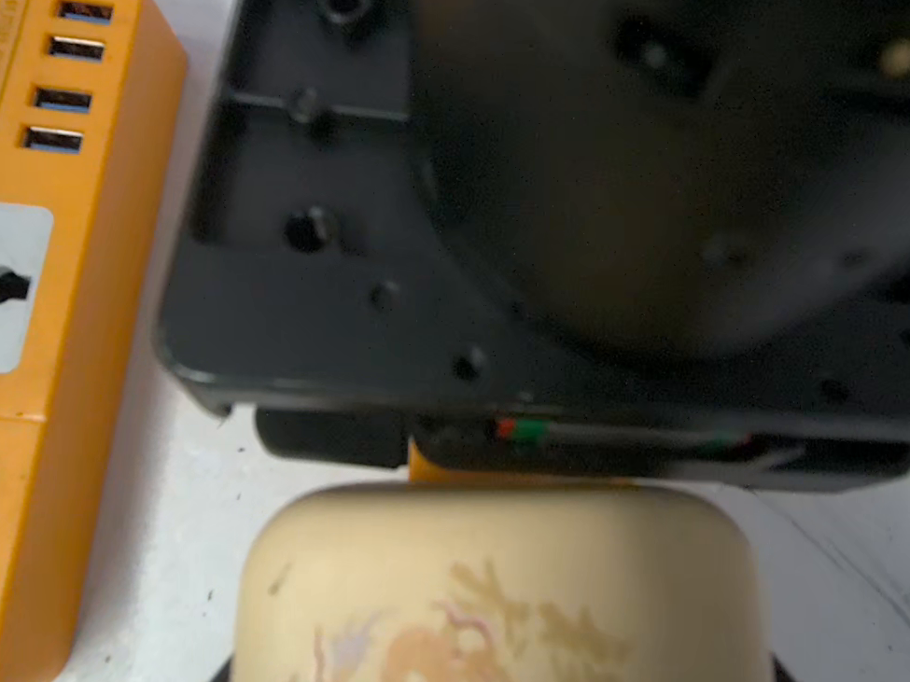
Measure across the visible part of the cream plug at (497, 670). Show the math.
Real span ~ 5.5 cm
Edge pixels: (231, 670), (772, 670)
Span in pixels = 772 - 231 = 541 px
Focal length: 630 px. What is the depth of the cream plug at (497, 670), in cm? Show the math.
Distance from the camera = focal length * real span / span in pixels = 630 * 5.5 / 541 = 6.4 cm
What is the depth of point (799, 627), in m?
0.17
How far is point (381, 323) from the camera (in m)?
0.07
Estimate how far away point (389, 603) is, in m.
0.06
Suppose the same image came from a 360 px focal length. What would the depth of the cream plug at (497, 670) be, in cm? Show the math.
Distance from the camera = focal length * real span / span in pixels = 360 * 5.5 / 541 = 3.7 cm
